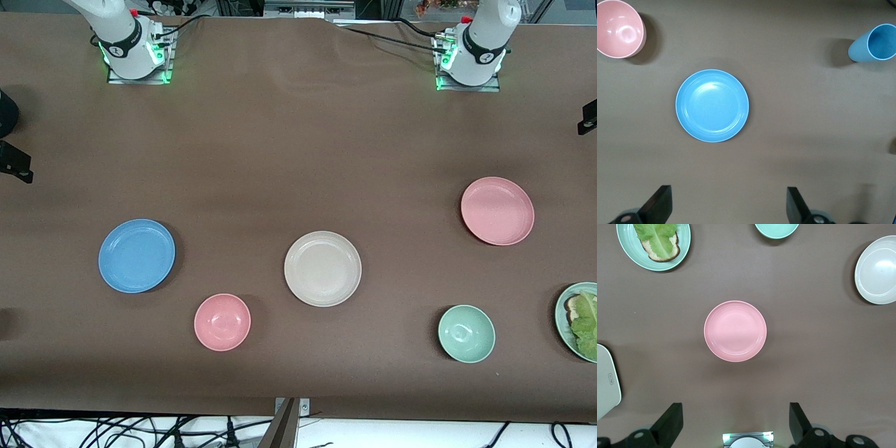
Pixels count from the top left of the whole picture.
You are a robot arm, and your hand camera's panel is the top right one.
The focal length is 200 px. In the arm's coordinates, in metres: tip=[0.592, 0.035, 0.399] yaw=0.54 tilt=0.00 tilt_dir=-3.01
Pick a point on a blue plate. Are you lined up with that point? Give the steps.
Blue plate: pixel (712, 105)
Spot straight below the gripper: (738, 125)
Gap right in the picture: about -0.073 m
Gap up in the picture: about 0.057 m
Picture right, in the arm's axes = (cos(yaw), sin(yaw)) = (cos(0.54), sin(0.54)) = (0.858, 0.514)
Picture up, in the arm's axes = (-sin(yaw), cos(yaw)) = (-0.514, 0.858)
Move = gap right * picture right + gap up * picture up = -0.073 * (0.858, 0.514) + 0.057 * (-0.514, 0.858) = (-0.092, 0.011) m
New position = tip + move = (0.592, 0.035) + (-0.092, 0.011) = (0.500, 0.046) m
Length of the move = sqrt((-0.092)^2 + 0.011^2) = 0.093 m
Lined up (within 0.02 m)? 0.093 >= 0.02, so no
